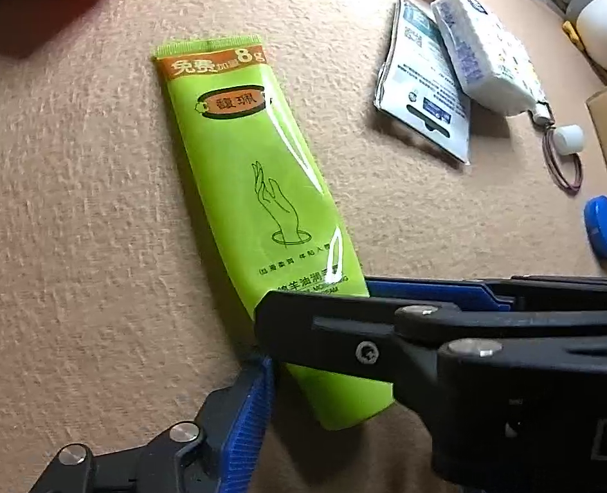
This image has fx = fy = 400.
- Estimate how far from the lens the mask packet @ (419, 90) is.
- It's 189 millimeters away.
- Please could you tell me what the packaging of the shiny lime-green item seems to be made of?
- It seems to be made of soft, glossy plastic.
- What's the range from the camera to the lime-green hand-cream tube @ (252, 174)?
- About 133 millimeters from the camera.
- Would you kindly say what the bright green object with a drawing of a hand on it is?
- It is a tube of hand cream.
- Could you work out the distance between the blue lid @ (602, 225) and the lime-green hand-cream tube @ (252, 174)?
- My estimate is 251 millimeters.
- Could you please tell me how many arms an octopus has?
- Eight arms
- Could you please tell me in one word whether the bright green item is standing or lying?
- Lying
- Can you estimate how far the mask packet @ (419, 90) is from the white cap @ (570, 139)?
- Around 146 millimeters, point to point.
